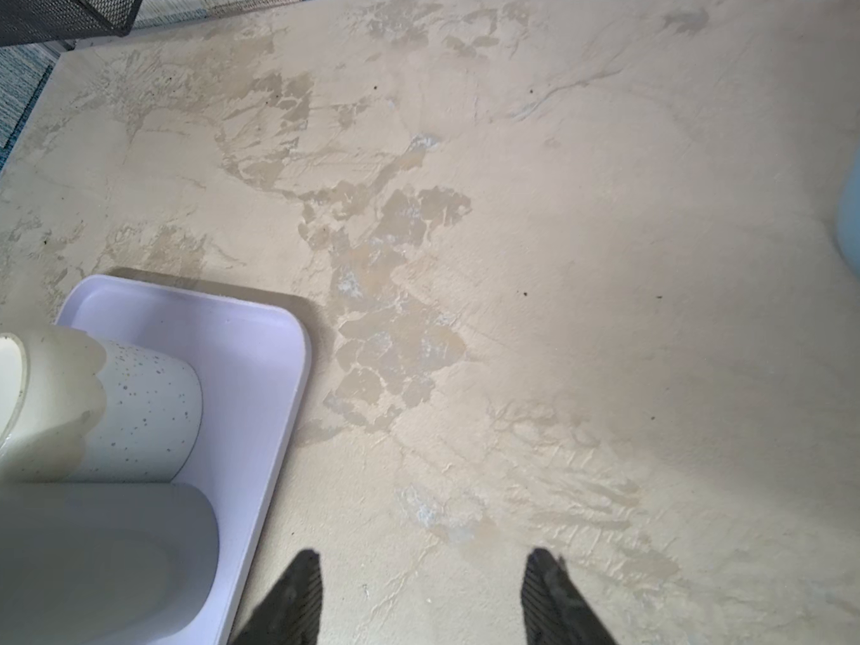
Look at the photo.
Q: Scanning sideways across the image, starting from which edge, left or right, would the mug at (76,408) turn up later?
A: right
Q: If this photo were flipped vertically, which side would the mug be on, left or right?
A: left
